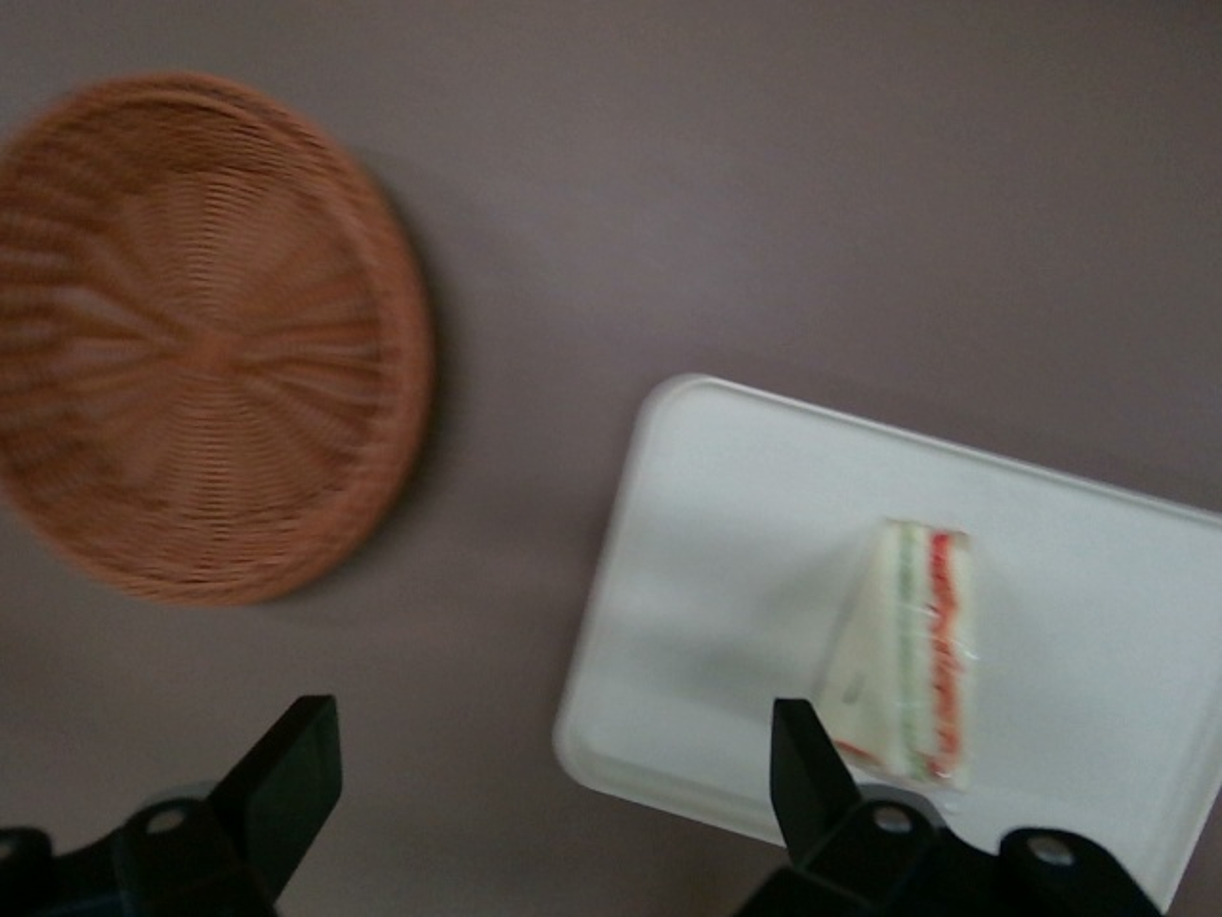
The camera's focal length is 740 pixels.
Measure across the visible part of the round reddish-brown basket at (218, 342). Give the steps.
Physical size ≈ 28.3 cm
Edges: (216, 79), (216, 604)
Size in the image = 604 − 79 = 525 px
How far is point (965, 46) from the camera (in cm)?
39.2
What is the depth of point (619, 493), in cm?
44.0
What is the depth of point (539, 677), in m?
0.460
